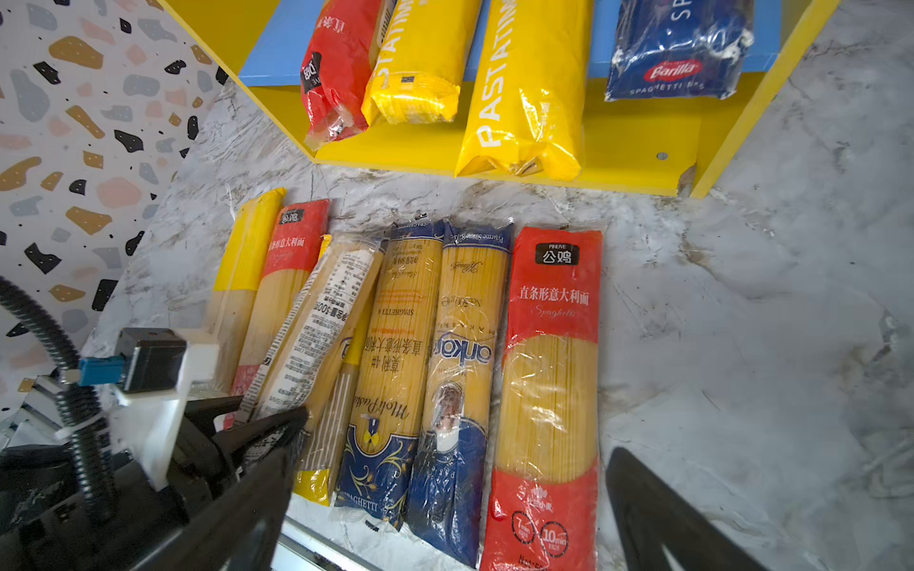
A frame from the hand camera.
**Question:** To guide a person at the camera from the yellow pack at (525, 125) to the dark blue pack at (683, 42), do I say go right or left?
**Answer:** right

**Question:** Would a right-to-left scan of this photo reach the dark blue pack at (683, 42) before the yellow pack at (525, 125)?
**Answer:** yes

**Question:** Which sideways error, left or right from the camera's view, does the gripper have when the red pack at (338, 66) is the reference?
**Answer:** right

